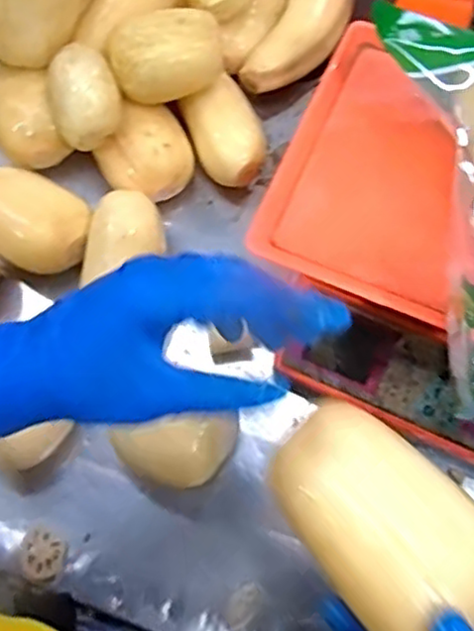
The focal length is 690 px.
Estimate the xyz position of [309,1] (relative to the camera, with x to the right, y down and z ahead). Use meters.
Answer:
(0.073, -0.316, 0.646)

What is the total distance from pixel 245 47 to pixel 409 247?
28.9 centimetres

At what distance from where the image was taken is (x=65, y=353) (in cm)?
31.8

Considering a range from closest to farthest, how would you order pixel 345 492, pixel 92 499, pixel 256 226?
pixel 345 492
pixel 256 226
pixel 92 499

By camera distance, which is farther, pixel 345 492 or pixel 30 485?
pixel 30 485

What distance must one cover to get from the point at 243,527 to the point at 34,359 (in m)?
0.283

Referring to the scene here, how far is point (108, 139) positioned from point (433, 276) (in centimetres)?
30.6

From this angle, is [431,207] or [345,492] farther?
[431,207]

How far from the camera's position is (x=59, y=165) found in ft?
2.134

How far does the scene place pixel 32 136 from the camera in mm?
606

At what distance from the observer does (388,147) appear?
0.515 m

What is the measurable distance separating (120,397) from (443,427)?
291 mm

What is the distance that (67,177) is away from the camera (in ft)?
2.192

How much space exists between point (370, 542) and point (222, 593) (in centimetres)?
23.1

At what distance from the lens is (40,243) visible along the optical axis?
1.869 ft

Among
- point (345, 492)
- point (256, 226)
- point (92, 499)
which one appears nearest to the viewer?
point (345, 492)

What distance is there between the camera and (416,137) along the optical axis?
20.45 inches

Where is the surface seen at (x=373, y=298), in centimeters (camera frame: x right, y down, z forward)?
(9.3, -1.3, 46.8)

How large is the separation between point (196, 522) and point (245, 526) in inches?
1.47

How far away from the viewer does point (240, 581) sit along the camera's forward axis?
53.1cm

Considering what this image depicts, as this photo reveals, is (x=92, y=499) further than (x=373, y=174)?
Yes

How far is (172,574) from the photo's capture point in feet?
1.777

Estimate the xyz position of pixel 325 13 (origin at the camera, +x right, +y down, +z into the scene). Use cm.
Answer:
(8.8, -30.1, 64.0)
